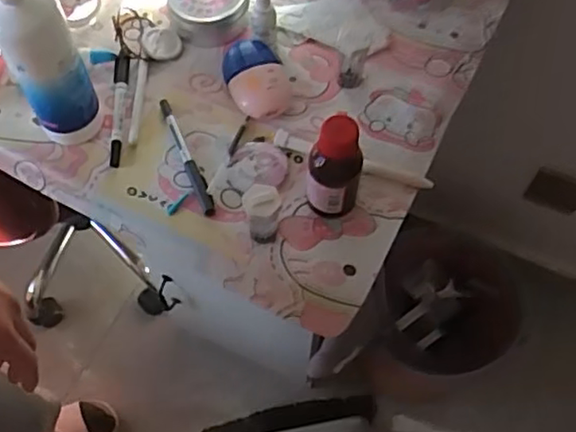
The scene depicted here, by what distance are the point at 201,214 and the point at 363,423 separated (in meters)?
0.72

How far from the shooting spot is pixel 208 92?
0.63 metres

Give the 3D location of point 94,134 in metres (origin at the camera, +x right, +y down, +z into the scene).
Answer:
(-0.188, -0.079, 0.611)

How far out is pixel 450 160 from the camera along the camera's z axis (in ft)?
4.00

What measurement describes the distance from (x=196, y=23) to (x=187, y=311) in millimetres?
718

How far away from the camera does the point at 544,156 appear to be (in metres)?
1.17

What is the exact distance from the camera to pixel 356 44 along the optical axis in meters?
0.59

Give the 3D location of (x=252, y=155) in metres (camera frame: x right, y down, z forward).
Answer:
(-0.033, -0.056, 0.593)

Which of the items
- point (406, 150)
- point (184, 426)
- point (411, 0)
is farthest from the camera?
point (184, 426)

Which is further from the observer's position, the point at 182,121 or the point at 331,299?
the point at 182,121

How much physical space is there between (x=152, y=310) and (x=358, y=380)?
44.4cm

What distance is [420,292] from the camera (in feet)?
3.61

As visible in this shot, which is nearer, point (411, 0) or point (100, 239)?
point (411, 0)

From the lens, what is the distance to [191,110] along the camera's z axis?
2.026ft

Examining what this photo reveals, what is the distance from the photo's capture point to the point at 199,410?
120.1 centimetres

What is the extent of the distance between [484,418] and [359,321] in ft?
1.46

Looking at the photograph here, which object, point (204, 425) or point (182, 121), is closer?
point (182, 121)

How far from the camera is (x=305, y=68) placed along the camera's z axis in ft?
2.17

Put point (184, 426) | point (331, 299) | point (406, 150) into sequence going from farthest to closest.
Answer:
point (184, 426), point (406, 150), point (331, 299)

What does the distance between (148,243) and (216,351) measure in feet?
2.24

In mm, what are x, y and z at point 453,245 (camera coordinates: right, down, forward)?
(283, 52, 1099)

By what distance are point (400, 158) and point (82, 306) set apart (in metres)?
0.93

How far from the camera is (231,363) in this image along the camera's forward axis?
1208 mm
